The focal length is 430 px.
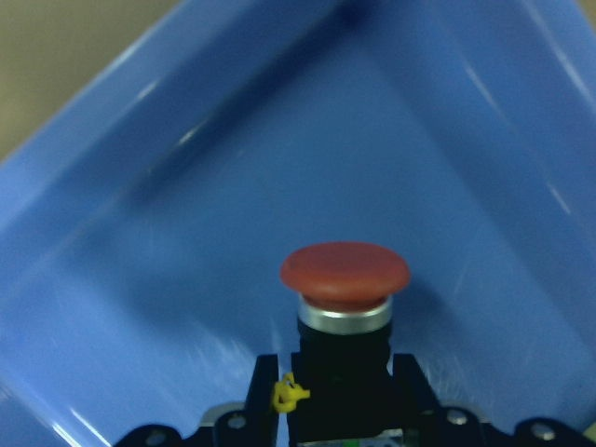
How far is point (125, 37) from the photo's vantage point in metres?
0.153

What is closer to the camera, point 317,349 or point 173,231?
point 317,349

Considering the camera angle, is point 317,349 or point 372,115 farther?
point 372,115

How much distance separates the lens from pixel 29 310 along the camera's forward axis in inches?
6.49

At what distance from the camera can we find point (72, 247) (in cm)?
16.2

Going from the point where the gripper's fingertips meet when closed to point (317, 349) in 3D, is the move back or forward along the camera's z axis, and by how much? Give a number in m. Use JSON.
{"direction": "back", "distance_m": 0.024}

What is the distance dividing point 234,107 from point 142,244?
0.203ft

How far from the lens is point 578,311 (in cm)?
18.0

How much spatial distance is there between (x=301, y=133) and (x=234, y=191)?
33 mm

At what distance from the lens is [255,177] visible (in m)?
0.163

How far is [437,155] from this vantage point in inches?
6.52

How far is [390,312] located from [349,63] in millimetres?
90

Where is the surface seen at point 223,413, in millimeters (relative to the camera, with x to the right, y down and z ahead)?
(-21, 51, 116)

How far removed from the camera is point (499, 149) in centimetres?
16.6

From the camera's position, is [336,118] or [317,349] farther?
[336,118]

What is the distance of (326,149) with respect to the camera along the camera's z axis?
163mm

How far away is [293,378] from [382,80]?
11.0 centimetres

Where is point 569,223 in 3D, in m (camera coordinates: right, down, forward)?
(0.108, 0.000, 0.173)

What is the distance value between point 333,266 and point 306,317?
0.060ft

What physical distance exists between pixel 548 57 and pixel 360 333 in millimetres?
124

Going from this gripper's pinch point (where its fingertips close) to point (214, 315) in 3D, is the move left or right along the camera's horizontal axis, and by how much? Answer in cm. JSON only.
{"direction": "left", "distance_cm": 4.6}

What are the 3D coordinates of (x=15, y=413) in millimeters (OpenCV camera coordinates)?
(-112, 74, 169)

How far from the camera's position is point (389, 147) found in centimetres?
16.4

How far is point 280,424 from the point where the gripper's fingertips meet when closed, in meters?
0.031

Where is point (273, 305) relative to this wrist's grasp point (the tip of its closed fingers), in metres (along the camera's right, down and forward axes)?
(-0.023, -0.025, 0.011)
